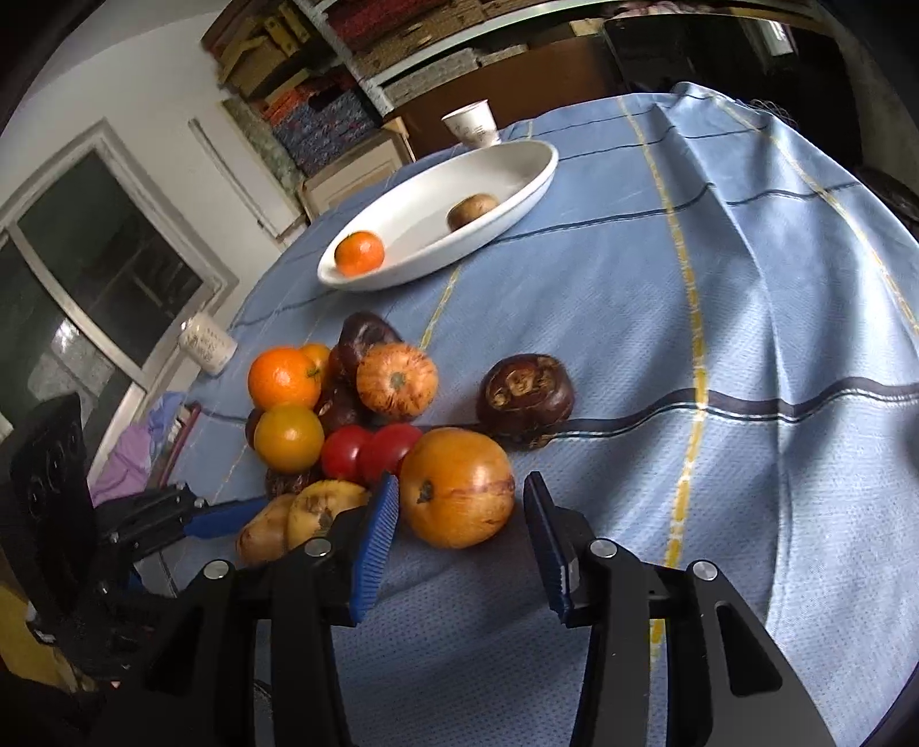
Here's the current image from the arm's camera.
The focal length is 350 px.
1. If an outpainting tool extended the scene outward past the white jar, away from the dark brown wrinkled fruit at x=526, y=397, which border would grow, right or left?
left
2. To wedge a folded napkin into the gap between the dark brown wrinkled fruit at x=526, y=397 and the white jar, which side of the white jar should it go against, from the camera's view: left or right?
right
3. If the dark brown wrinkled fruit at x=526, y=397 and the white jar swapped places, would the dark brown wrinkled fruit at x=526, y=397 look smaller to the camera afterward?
yes
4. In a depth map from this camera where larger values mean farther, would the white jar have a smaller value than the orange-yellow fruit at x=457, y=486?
no
